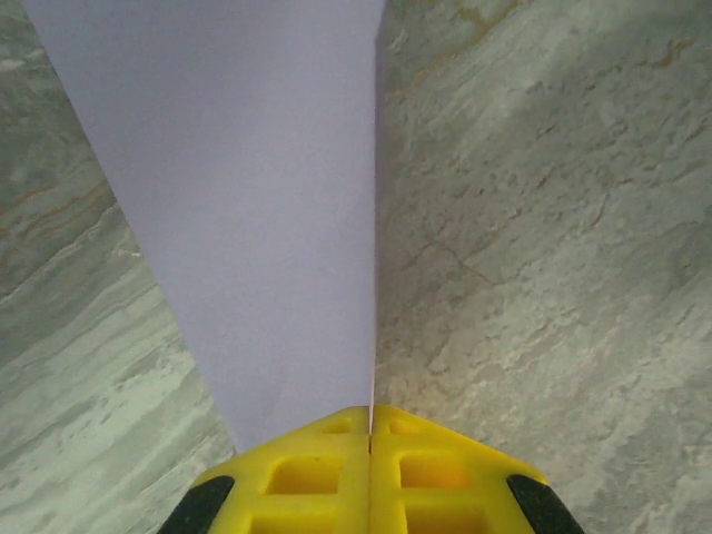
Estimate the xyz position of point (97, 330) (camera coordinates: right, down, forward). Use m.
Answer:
(-0.069, 0.016, 0.113)

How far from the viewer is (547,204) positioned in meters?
0.112

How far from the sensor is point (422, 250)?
11.2cm

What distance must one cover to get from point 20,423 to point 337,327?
85 mm

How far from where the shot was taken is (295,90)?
0.382ft

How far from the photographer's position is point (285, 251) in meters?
0.113

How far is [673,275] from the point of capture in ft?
0.361

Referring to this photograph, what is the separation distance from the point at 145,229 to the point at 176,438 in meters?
0.055

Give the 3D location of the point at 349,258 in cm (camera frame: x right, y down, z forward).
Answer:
(-0.3, -0.2, 11.3)

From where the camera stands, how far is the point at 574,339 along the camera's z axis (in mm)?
109

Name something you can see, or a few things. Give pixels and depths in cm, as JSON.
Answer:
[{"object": "counter", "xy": [556, 223], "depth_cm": 11.2}]

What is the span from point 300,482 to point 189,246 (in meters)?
0.069

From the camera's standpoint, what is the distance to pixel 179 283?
114 millimetres

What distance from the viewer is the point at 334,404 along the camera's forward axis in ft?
0.365
